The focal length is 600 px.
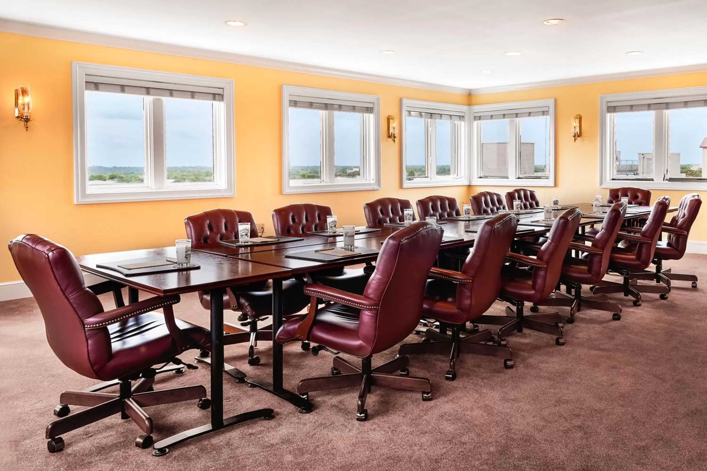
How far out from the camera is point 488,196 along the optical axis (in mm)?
6703

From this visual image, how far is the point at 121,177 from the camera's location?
6.23 m

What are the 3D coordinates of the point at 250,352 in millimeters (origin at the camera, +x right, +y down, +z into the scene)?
(-641, 726, 3713)

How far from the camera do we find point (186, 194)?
651cm

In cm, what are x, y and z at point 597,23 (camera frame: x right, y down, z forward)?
(225, -196, 552)

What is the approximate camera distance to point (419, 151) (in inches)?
374

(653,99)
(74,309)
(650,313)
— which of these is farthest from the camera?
(653,99)

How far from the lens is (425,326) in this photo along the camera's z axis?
4.30 metres

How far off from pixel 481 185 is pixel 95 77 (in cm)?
643

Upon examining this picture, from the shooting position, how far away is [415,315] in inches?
117

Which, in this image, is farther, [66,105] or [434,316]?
[66,105]

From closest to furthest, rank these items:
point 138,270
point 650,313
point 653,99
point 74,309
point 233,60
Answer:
point 74,309
point 138,270
point 650,313
point 233,60
point 653,99

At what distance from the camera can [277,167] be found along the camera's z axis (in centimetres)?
734

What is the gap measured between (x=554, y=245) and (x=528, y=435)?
1466 millimetres

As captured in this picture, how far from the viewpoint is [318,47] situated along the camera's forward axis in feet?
21.2

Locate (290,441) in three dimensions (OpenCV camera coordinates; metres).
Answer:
(-0.27, 0.90, 2.59)

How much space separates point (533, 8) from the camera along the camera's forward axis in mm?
4988

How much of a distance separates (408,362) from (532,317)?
136cm

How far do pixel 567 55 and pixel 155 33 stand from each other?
4632mm

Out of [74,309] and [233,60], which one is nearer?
[74,309]

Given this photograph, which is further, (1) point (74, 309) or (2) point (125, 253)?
(2) point (125, 253)

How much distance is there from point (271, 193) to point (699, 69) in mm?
5821

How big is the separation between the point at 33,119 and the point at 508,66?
5.58m
